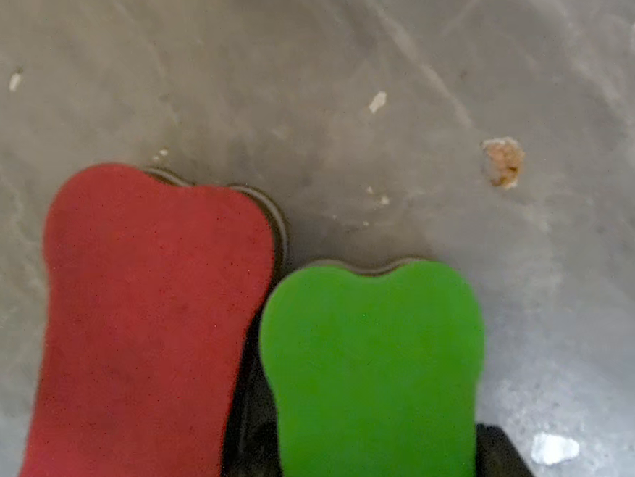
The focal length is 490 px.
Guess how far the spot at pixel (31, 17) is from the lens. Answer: Looks like 105 mm.
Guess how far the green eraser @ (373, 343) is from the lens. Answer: Looks like 86 mm.
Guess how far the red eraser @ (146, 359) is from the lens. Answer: Looks like 94 mm.
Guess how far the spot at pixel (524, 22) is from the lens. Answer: Looks like 96 mm.
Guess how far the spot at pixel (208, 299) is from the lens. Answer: Looks like 91 mm.
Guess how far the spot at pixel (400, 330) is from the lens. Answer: Looks like 86 mm.
